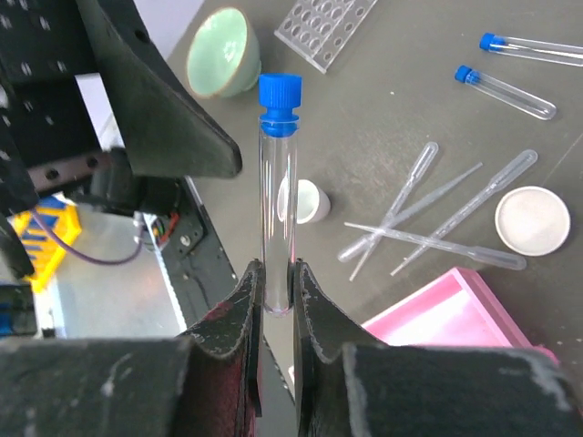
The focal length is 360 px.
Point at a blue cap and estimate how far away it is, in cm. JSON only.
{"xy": [280, 92], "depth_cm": 10.0}
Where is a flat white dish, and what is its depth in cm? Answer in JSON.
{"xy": [534, 220], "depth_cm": 26.8}
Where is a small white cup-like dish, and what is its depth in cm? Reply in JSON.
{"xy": [305, 201], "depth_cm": 39.0}
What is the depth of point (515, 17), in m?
0.305
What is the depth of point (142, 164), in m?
0.181
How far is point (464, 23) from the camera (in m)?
0.331
